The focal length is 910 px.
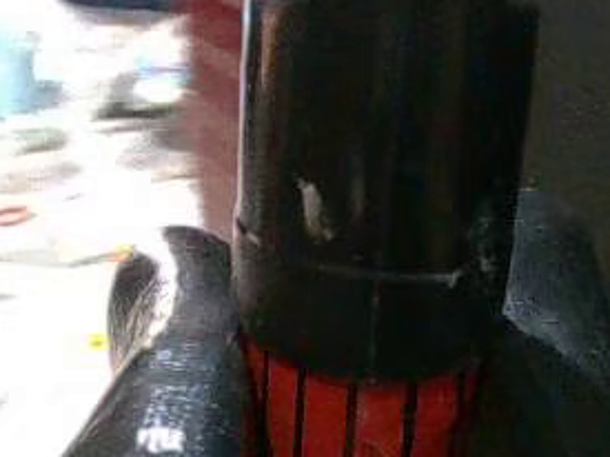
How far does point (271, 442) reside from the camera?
7.6 cm

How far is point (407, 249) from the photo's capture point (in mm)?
67

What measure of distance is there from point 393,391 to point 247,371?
0.013 metres

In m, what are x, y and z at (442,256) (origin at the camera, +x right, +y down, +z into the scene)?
(0.010, 0.002, 0.068)

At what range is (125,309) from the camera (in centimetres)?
9.0

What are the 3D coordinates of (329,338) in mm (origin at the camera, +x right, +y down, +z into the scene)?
(2, 9, 70)

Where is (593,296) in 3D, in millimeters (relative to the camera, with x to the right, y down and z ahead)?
(25, 6, 80)

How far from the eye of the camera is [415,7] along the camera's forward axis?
0.063 metres

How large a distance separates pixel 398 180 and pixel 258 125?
0.45 inches

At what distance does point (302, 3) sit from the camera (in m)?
0.064

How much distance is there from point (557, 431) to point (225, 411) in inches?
0.96

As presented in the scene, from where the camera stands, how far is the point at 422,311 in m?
0.069

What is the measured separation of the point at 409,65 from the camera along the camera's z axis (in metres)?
0.063

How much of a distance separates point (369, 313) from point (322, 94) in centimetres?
1.7

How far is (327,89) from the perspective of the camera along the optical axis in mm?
65

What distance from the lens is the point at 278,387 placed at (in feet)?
0.242

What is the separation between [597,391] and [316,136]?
28mm
